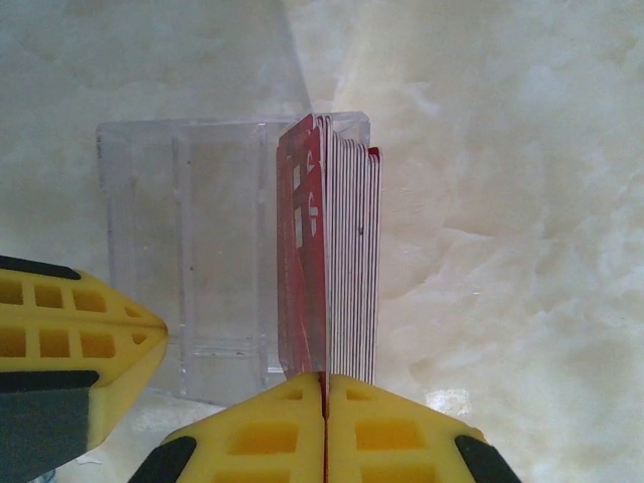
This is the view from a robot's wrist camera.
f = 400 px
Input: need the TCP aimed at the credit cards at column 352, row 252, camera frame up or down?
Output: up
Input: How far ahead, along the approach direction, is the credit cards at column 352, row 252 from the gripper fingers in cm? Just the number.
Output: 2.5
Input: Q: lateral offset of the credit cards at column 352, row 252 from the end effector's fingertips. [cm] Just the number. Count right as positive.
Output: +0.7
